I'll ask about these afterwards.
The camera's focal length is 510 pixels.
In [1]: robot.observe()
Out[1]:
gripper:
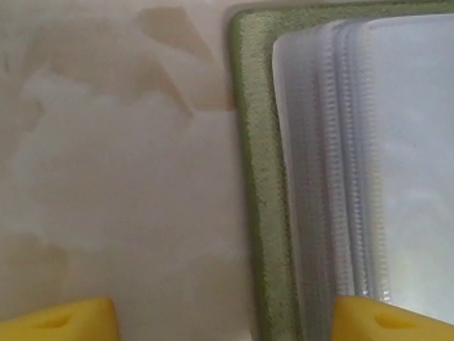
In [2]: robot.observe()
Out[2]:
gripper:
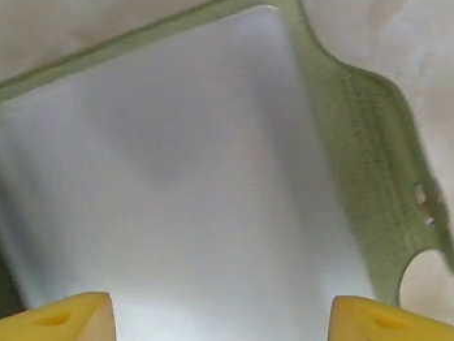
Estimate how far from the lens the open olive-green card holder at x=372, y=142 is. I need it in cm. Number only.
18.1
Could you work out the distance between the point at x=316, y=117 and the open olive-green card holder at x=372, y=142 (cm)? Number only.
2.6
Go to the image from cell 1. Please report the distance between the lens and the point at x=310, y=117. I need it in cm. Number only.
9.9
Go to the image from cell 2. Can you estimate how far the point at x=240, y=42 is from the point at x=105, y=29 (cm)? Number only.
4.1
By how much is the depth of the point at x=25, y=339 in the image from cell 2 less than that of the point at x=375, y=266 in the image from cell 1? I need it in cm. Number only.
2.6
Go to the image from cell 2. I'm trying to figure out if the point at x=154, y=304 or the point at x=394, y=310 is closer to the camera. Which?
point at x=394, y=310
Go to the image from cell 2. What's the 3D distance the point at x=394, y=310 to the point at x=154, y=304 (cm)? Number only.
7.8
